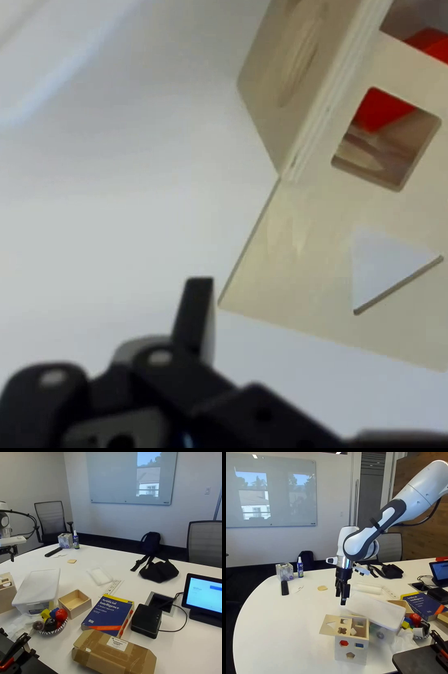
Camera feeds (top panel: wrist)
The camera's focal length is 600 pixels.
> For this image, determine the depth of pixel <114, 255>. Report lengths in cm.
The depth is 38.5 cm.
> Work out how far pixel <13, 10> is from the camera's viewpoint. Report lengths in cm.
Its depth is about 20.5 cm.
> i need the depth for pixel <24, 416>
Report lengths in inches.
I'd say 3.9 in.
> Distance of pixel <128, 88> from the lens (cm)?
The depth is 34.7 cm.
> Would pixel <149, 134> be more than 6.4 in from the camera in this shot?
yes
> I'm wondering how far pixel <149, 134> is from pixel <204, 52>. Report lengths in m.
Close to 0.057 m.
